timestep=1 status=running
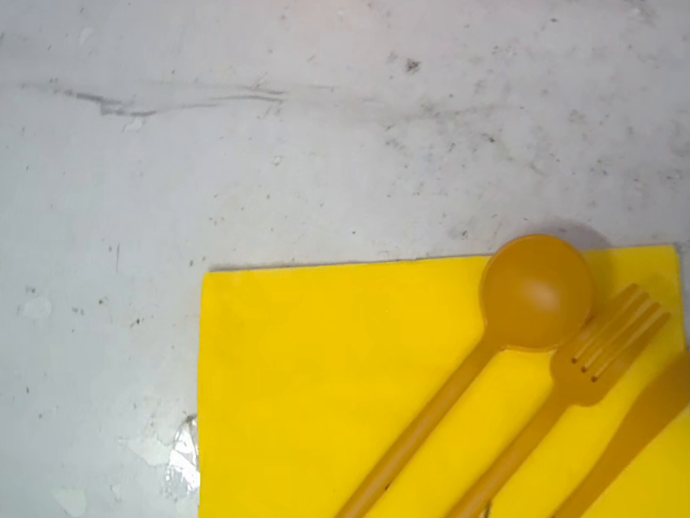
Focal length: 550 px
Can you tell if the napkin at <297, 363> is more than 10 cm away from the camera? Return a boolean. True
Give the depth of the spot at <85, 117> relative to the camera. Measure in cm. Approximately 28 cm.
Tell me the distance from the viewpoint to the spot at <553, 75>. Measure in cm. Approximately 22 cm.
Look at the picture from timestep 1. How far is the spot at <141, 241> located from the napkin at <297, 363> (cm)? Approximately 9 cm.
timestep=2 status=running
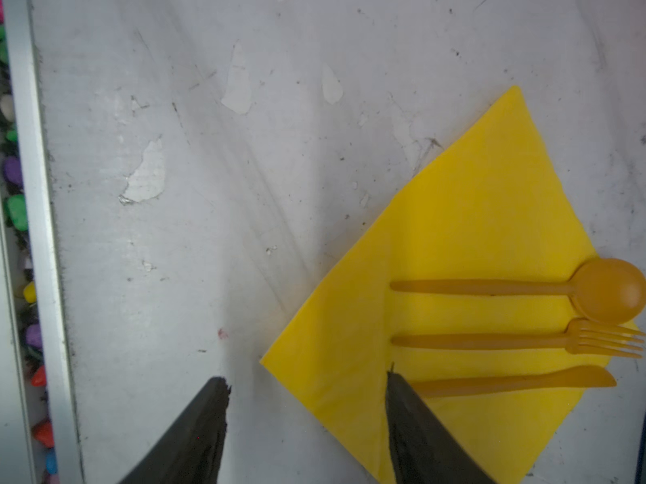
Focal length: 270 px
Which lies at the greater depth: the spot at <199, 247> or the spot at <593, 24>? The spot at <593, 24>.
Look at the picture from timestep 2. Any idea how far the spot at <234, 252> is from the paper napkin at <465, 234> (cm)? Approximately 13 cm.
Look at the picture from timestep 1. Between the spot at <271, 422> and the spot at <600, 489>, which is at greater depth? The spot at <271, 422>.
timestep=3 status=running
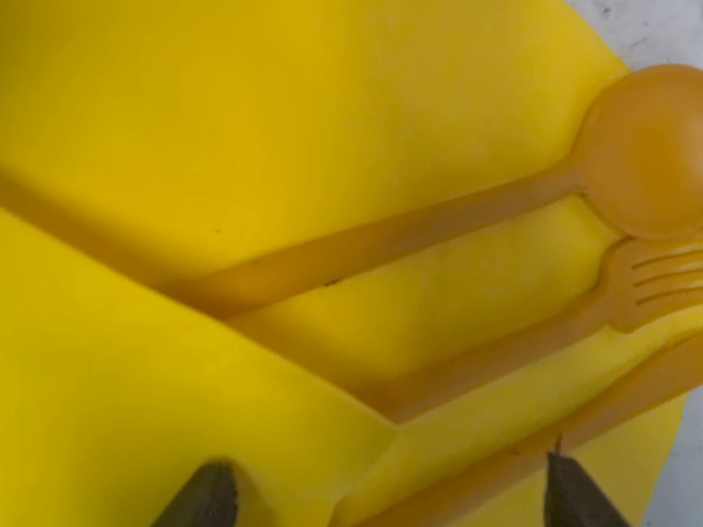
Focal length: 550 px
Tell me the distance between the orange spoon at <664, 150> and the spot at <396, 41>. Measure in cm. Approximately 7 cm.
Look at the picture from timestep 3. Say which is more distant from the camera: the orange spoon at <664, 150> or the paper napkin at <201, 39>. The orange spoon.
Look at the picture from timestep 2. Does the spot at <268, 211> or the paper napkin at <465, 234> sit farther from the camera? The paper napkin at <465, 234>.
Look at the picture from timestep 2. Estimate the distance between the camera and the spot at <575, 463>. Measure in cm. Approximately 22 cm.
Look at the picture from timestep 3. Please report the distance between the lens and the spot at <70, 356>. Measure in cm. Approximately 9 cm.
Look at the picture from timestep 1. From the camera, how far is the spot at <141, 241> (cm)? Approximately 27 cm.
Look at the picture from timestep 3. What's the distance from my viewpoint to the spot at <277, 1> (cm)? Approximately 10 cm.
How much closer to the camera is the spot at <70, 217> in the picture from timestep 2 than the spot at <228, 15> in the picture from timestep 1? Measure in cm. 16 cm.
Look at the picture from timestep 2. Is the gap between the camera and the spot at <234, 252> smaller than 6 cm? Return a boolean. False
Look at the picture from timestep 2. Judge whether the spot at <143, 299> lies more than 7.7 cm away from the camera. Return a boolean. True
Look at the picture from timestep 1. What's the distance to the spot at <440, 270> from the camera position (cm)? Approximately 23 cm.
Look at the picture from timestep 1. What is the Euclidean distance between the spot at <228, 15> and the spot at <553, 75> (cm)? Approximately 15 cm.
